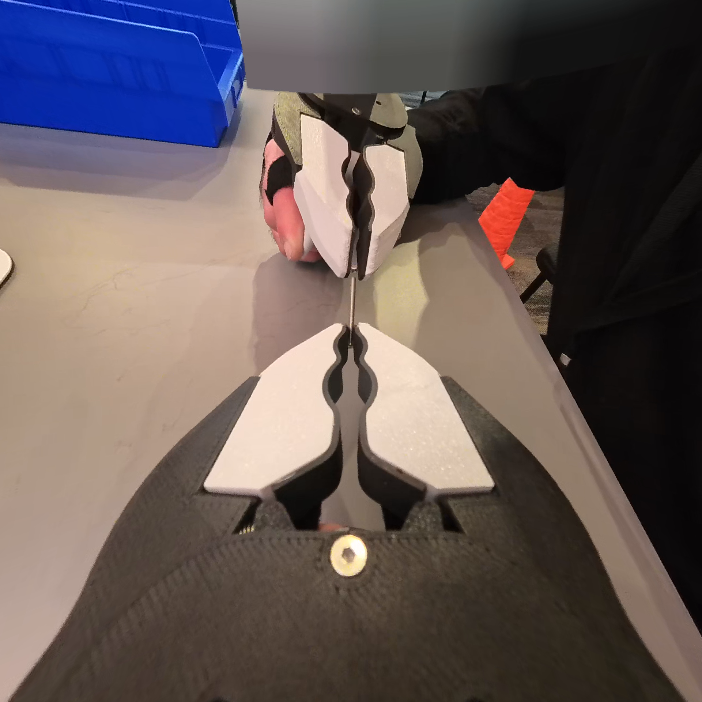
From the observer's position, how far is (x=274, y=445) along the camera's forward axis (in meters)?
0.072

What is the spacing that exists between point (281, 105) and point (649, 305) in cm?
24.8

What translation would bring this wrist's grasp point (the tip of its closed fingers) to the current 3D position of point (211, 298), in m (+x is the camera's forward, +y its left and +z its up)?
(0.094, 0.112, 0.032)

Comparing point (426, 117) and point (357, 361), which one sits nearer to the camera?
point (357, 361)

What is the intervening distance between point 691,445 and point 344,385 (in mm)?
215

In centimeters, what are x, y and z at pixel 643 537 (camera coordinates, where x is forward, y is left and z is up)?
(18.2, -18.0, -11.5)

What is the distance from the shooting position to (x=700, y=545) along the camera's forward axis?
0.580 feet

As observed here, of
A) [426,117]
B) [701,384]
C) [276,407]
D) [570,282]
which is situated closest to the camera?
[276,407]

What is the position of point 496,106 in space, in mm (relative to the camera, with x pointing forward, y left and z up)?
(298, -147, 247)

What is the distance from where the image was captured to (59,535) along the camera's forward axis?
0.143m

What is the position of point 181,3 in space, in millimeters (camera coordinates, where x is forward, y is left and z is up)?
(392, 225, 462)

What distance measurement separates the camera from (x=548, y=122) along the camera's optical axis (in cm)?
27.2

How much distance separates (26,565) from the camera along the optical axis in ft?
0.443

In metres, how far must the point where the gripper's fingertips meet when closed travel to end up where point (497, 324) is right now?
0.184

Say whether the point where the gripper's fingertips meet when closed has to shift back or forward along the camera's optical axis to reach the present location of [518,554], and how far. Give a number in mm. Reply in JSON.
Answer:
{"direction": "back", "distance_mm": 90}

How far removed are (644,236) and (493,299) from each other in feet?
0.368

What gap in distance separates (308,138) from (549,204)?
2674mm

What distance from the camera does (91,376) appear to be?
0.615ft

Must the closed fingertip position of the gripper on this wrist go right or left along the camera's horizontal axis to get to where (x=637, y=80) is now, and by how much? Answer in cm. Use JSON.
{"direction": "right", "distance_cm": 19.5}

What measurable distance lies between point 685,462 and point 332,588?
250mm

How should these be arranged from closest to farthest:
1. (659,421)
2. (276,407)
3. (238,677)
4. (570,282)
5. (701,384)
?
(238,677), (276,407), (701,384), (659,421), (570,282)

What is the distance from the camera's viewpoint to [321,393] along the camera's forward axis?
0.087m

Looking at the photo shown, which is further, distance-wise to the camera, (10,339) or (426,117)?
(426,117)

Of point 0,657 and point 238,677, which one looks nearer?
point 238,677

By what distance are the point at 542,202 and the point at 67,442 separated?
277.5 cm

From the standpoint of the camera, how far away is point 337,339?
0.371 feet

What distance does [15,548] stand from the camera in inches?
5.42
